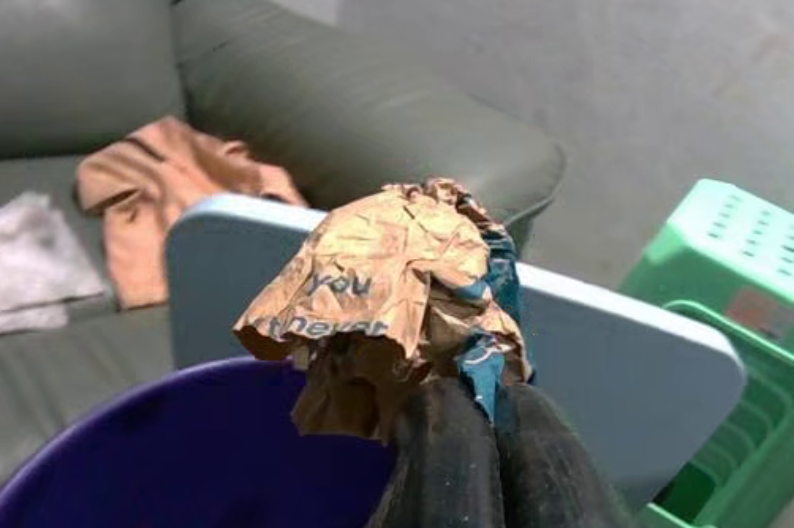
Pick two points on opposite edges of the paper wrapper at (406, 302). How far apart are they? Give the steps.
Real size: about 4.6 cm
Edge pixels: (266, 359), (488, 270)
Apparent size = sqrt((488 - 266)^2 + (359 - 270)^2) = 239 px
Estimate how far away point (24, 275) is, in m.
0.58
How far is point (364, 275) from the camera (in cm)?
11.4
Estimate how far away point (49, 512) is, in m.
0.28
